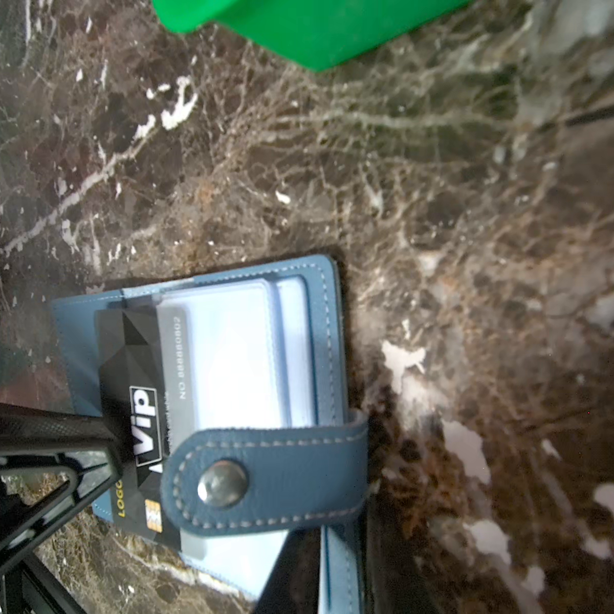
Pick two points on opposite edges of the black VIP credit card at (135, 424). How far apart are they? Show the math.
Physical span: about 8.6 cm
Endpoints: (124, 308), (147, 538)
Apparent span = sqrt((147 - 124)^2 + (538 - 308)^2) = 231 px
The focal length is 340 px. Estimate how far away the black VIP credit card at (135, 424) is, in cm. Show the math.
Distance = focal length * physical span / apparent span = 340 * 8.6 / 231 = 12.7 cm
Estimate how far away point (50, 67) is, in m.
0.175
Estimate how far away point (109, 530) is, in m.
0.179
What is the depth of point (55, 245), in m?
0.187
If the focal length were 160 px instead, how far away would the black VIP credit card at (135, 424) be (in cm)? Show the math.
Distance = focal length * physical span / apparent span = 160 * 8.6 / 231 = 6.0 cm
